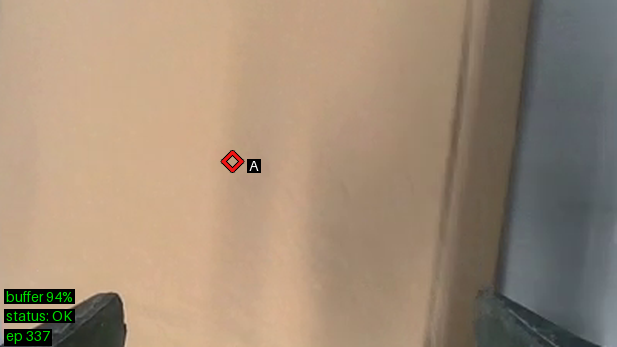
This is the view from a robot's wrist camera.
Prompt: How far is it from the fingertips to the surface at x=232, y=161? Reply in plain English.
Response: It measures 10.7cm.

